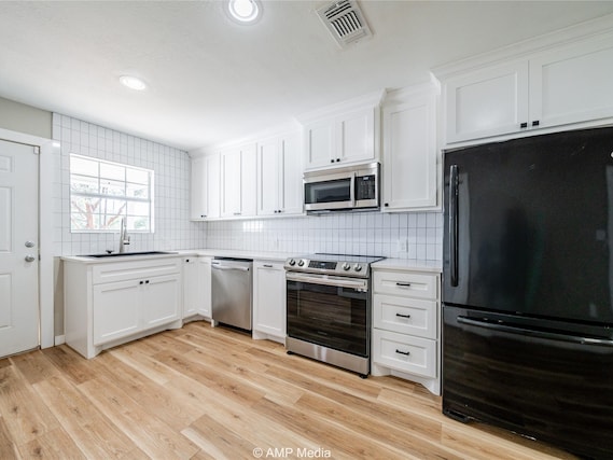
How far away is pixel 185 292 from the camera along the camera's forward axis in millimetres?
3302

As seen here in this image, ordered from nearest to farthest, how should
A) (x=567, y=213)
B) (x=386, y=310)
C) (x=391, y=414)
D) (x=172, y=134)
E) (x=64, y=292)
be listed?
(x=567, y=213) → (x=391, y=414) → (x=386, y=310) → (x=64, y=292) → (x=172, y=134)

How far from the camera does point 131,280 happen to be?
2.69m

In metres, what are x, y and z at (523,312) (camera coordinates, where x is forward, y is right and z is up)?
(1.57, 1.25, -0.48)

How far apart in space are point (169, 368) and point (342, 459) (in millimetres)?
1651

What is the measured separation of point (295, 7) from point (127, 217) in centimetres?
319

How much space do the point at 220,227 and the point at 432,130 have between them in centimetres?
326

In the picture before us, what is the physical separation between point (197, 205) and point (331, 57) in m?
2.94

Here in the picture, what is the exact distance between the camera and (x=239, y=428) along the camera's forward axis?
1.60m

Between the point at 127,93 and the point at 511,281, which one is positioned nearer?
the point at 511,281

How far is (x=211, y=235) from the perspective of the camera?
14.1 feet

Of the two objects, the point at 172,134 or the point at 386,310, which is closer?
the point at 386,310

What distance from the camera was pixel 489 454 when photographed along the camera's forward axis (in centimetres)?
150

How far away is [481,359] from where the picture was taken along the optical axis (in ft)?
5.49

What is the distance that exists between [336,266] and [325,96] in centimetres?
161

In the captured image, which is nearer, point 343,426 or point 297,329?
point 343,426

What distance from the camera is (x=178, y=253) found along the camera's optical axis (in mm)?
3231

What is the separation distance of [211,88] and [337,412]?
2.78 metres

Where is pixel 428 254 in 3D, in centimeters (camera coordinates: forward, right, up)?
(259, 118, -24)

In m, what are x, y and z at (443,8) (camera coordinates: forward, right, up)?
(1.52, 0.77, 1.27)

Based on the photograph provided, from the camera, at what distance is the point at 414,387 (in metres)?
2.12

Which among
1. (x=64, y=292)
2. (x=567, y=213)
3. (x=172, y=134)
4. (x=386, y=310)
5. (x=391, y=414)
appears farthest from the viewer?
(x=172, y=134)

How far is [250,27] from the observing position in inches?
62.3
